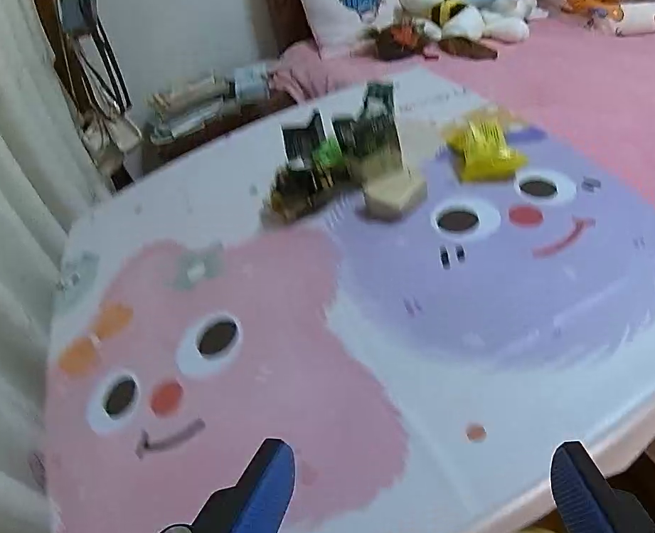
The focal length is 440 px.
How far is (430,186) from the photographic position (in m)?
0.444

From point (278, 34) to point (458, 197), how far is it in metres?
1.354

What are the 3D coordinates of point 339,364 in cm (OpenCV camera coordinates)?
(0.8, 7.2, 31.8)

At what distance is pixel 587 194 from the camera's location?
38.3 cm

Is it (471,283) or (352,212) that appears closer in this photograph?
(471,283)

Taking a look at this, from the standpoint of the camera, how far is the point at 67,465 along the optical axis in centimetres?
32.1

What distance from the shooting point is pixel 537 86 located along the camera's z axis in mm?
914

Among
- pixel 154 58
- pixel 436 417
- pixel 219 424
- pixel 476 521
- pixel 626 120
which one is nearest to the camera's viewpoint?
pixel 476 521

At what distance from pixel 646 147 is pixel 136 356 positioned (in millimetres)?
886

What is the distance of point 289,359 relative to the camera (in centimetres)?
33.5

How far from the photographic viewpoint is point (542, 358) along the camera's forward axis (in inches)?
10.79

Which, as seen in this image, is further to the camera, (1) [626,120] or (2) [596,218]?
(1) [626,120]

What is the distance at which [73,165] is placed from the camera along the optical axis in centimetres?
94.5

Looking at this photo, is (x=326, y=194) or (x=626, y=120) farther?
(x=626, y=120)

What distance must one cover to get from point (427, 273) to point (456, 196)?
110 millimetres

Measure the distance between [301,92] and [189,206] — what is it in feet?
2.850

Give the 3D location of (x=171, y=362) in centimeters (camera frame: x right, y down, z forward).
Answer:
(-14.2, 8.0, 36.9)

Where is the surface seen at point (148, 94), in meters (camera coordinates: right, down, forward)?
(-0.669, -0.637, 1.428)

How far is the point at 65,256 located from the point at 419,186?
0.519m

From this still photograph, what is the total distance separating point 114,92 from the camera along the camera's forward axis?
3.750 feet

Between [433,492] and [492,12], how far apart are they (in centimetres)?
163.9

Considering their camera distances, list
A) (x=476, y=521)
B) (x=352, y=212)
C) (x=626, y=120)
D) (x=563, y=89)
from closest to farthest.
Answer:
(x=476, y=521), (x=352, y=212), (x=626, y=120), (x=563, y=89)

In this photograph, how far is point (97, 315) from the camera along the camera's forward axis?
0.453m
